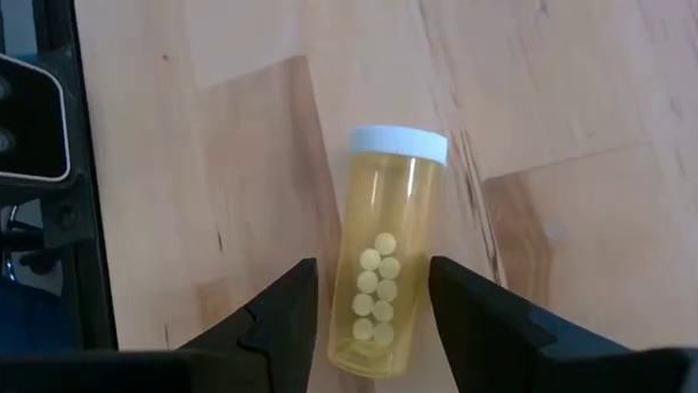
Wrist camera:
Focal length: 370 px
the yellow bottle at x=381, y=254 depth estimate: 0.11 m.
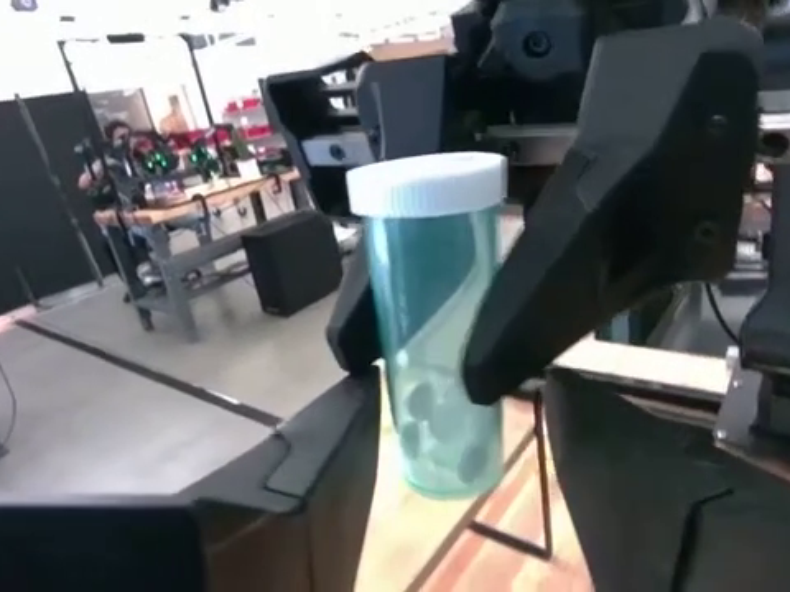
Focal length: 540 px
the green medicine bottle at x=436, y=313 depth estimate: 0.10 m.
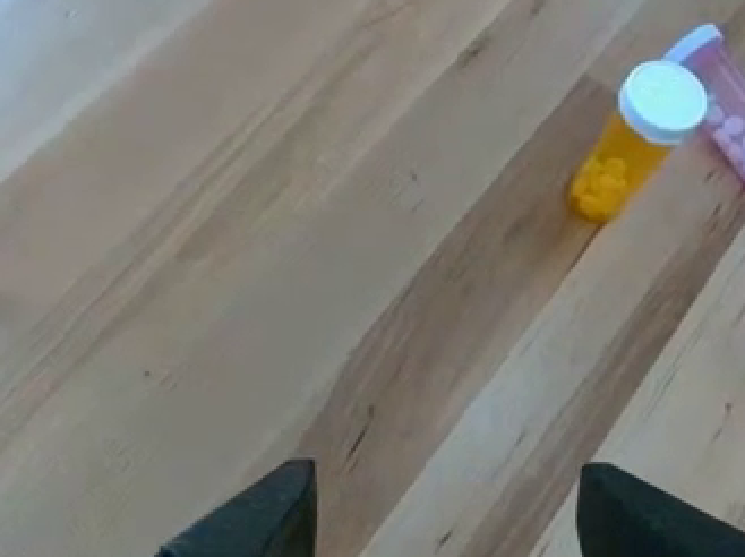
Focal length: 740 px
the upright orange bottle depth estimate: 0.24 m.
